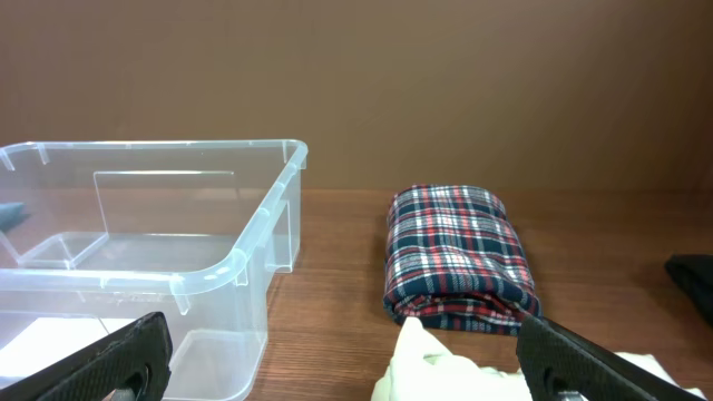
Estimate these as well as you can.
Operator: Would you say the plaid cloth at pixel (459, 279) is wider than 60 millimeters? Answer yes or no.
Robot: yes
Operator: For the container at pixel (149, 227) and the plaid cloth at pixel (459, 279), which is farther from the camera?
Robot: container
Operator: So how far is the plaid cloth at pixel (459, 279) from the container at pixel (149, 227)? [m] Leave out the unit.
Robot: 0.422
